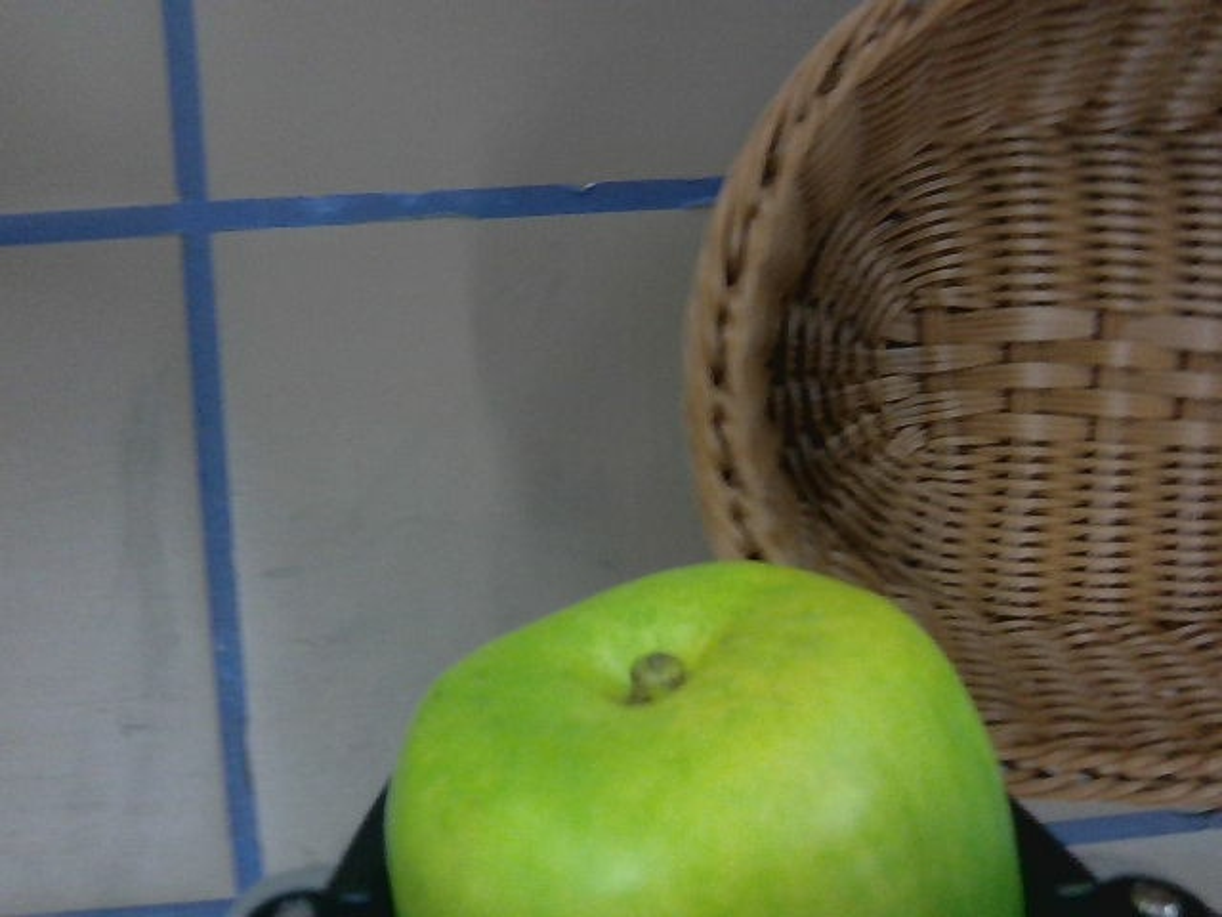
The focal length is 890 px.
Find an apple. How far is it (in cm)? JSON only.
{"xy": [736, 736], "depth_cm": 11.8}
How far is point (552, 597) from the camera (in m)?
0.307
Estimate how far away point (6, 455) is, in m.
0.290
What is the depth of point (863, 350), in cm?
30.0
